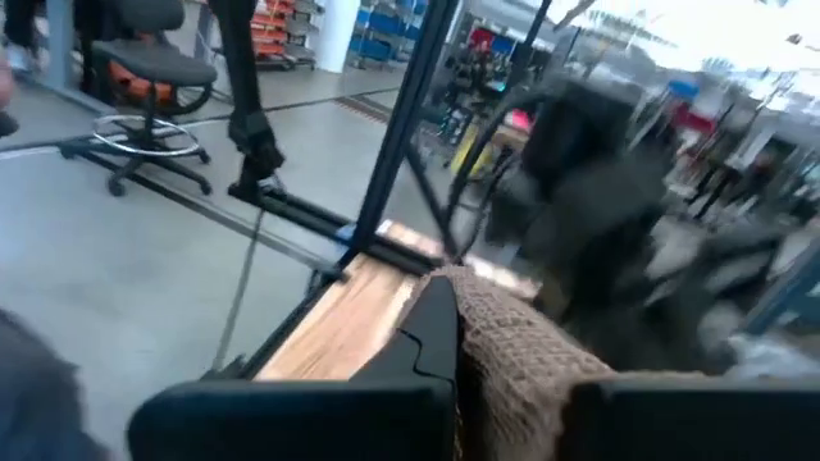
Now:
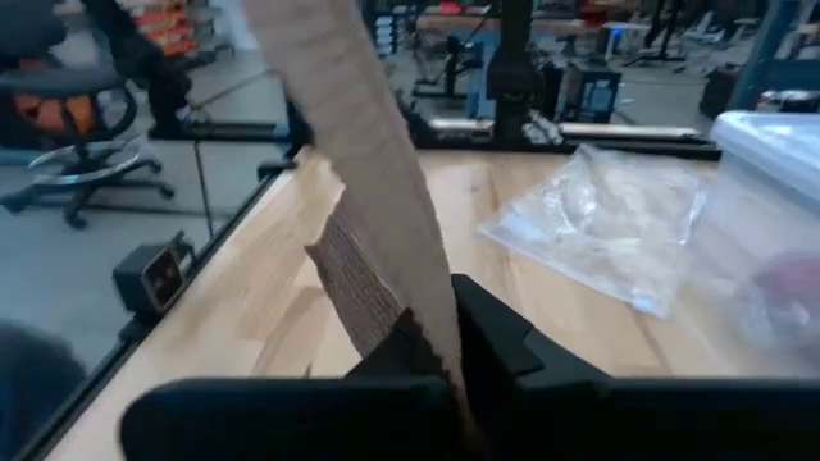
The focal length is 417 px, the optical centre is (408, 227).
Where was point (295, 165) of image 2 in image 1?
[345, 278]
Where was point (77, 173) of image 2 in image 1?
[137, 147]
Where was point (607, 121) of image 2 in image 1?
hidden
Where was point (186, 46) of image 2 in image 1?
[274, 50]
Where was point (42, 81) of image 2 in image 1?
[144, 62]
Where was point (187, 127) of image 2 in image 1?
[263, 194]
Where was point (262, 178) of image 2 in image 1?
[313, 282]
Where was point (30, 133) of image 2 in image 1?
[108, 86]
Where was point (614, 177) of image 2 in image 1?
hidden
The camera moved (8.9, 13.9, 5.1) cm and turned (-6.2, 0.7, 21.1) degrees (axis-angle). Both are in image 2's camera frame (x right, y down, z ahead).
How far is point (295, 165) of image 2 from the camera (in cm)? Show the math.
Same point in image 1: (345, 278)
Lens distortion: small
With the camera's turn undone = (345, 278) rotated by (6.2, -0.7, -21.1) degrees = (355, 254)
Parallax in y = 254 − 165 = 89 px
Pixels from centre = 254 − 227 = 27 px
Depth = (focal length × move down − pixels from centre × move ahead) ÷ parallax = (417 × 13.9 − 27 × 5.1) ÷ 89 = (5796.3 − 137.7) ÷ 89 = 5658.6 ÷ 89 = 63.6 cm
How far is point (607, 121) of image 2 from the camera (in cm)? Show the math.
Same point in image 1: hidden, so can't triangulate
Depth by eye ≈ 256.3 cm
